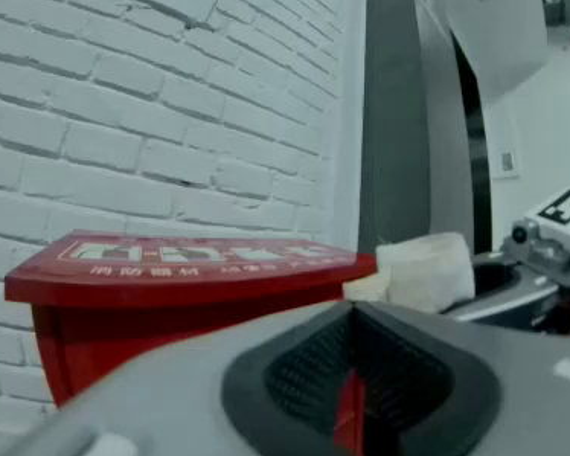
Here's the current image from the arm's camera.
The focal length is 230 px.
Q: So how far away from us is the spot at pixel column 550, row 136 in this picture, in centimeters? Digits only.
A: 129.8
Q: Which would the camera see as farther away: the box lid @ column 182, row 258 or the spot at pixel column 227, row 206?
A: spot at pixel column 227, row 206
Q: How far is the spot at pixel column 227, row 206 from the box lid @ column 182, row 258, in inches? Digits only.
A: 8.8
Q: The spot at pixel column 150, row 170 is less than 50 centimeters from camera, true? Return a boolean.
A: True
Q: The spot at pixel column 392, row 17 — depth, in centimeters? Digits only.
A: 47.8
